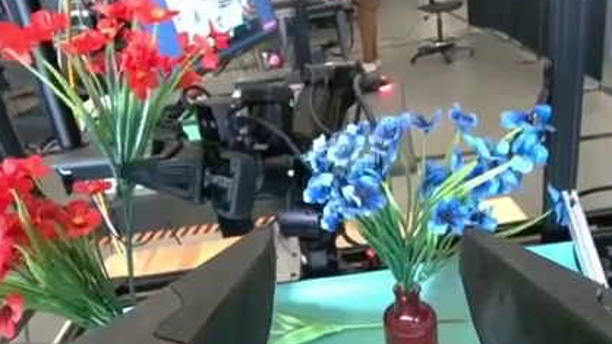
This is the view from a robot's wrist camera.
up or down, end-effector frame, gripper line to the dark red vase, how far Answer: 27.1 centimetres down
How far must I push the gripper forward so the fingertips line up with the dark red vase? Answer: around 31.9 centimetres
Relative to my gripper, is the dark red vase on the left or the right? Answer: right
